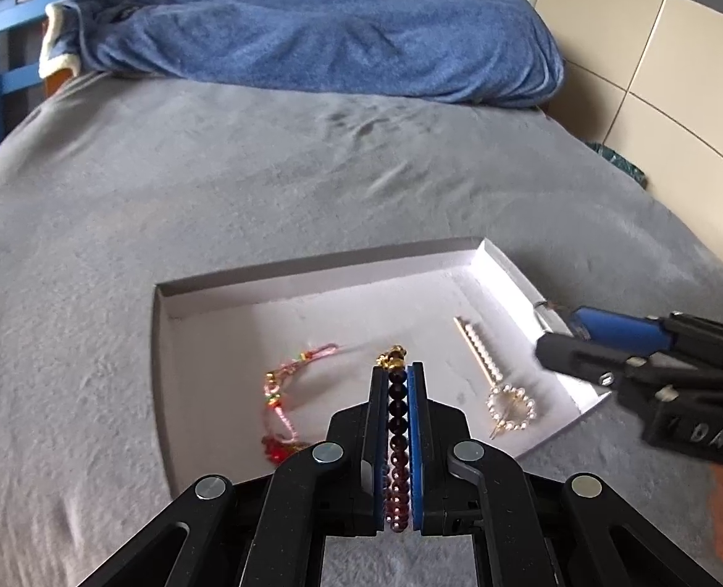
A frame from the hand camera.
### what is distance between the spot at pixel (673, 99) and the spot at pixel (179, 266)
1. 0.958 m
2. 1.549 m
2

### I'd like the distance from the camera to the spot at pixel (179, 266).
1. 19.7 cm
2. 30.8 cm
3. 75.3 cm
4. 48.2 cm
2

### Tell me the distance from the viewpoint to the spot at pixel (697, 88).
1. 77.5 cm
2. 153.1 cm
1

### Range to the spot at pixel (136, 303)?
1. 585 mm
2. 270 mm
2

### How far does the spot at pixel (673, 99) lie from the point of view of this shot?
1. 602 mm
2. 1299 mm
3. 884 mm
3

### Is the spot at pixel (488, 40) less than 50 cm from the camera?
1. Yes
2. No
2

